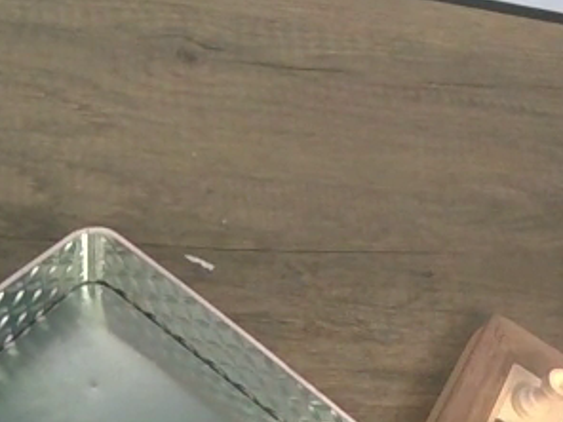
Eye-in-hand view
As for the spot at pixel x=221, y=107 and the spot at pixel x=261, y=318, the farther away is the spot at pixel x=221, y=107.
Looking at the spot at pixel x=54, y=166 and the spot at pixel x=543, y=95, the camera sits closer to the spot at pixel x=54, y=166.
Looking through the camera, the spot at pixel x=252, y=4 is about 0.504 metres away.
